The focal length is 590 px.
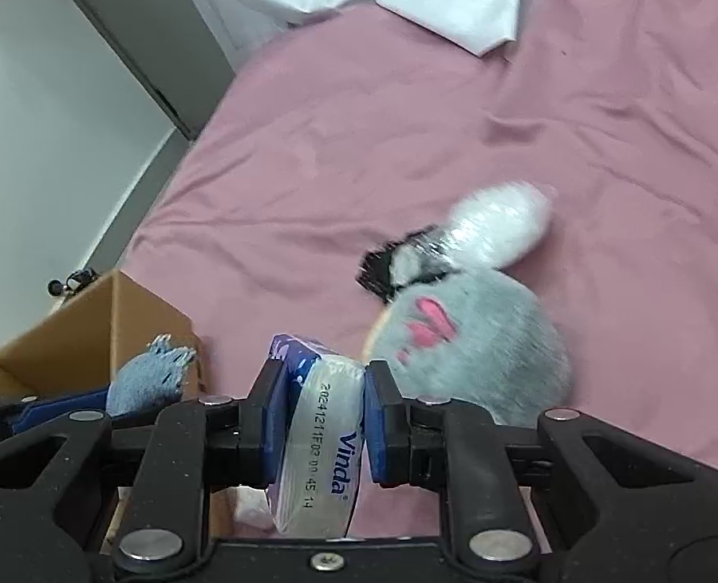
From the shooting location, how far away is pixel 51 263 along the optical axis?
142.7 centimetres

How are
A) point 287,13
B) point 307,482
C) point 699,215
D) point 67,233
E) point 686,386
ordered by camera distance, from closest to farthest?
point 307,482, point 686,386, point 699,215, point 287,13, point 67,233

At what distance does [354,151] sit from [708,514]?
46.0 centimetres

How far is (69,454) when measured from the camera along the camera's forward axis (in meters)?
0.077

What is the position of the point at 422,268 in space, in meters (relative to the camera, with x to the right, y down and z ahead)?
(0.038, -0.013, 0.352)

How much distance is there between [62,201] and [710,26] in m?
1.526

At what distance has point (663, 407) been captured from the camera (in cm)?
24.2

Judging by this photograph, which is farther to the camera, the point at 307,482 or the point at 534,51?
the point at 534,51

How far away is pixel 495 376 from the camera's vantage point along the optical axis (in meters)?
0.240

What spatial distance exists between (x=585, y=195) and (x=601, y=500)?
30.1cm

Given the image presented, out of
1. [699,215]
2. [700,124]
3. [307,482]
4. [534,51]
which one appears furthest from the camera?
[534,51]

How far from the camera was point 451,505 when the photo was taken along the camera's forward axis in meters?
0.071

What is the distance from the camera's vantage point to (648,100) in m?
0.345

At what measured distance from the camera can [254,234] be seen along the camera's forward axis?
479 millimetres

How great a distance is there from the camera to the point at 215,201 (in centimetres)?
56.4

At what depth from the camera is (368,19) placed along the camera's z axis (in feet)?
2.014

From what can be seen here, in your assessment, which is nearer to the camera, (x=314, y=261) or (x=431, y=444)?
(x=431, y=444)

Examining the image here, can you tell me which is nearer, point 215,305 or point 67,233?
point 215,305

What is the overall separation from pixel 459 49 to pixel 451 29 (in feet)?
0.078

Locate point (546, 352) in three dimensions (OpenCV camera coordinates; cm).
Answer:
(8.3, 2.8, 25.7)

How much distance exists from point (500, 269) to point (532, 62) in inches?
7.93

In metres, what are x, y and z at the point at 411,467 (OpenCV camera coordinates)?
(0.009, 0.031, 0.100)

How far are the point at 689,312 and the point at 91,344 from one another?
1.281 ft
